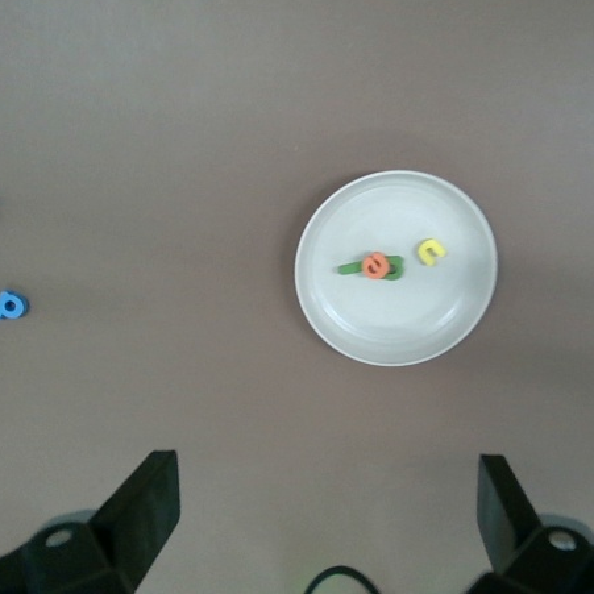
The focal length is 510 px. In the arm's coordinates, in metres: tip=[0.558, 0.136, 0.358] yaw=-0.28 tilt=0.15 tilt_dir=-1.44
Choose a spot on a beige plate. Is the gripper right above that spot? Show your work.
Beige plate: pixel (336, 319)
Where the gripper would land: (330, 250)
Error right in the image ≈ 0.004 m
Error up in the image ≈ -0.073 m
Image right, in the arm's axes = (cos(yaw), sin(yaw)) = (cos(-0.28), sin(-0.28)) = (0.961, -0.276)
Image up, in the arm's axes = (-sin(yaw), cos(yaw)) = (0.276, 0.961)
Move = error right × image right + error up × image up = 0.004 × (0.961, -0.276) + (-0.073) × (0.276, 0.961) = (-0.016, -0.071) m
Target = tip + move = (0.558, 0.136) + (-0.016, -0.071) = (0.542, 0.065) m
Length of the move = √((-0.016)² + (-0.071)²) = 0.073 m
Lined up (within 0.02 m)? 0.073 ≥ 0.02, so no
